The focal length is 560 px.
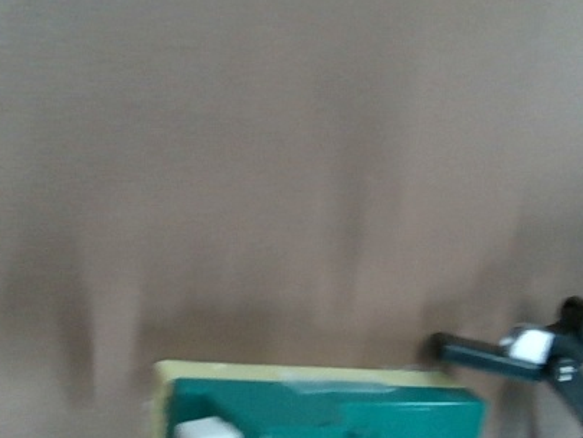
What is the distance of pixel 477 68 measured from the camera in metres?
0.222

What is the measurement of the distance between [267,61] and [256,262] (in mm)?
67

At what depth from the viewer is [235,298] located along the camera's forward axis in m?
0.190

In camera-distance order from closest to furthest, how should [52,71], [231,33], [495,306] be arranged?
[52,71] < [231,33] < [495,306]

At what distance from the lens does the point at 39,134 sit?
0.159m

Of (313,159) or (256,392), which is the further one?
(313,159)

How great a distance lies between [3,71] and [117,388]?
0.331 ft

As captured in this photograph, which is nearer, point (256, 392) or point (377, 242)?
point (256, 392)

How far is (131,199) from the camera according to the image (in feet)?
0.564

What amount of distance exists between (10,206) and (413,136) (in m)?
0.141

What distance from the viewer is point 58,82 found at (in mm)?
160

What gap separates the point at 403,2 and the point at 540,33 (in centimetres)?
6.9

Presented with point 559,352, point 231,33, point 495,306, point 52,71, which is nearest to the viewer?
point 52,71

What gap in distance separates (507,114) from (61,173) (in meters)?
0.173

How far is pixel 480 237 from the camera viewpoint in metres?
0.234

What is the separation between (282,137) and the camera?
19.1 cm

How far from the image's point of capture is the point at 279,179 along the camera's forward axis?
0.631 feet

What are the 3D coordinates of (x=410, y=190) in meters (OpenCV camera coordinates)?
(0.046, -0.011, 0.216)

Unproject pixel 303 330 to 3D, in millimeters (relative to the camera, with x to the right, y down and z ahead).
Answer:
(4, 41, 203)

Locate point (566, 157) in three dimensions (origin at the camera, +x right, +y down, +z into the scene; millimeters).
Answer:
(122, -27, 249)

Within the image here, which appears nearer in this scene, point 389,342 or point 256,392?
point 256,392

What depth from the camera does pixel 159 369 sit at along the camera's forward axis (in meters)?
0.180

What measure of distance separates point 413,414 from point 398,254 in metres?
0.060
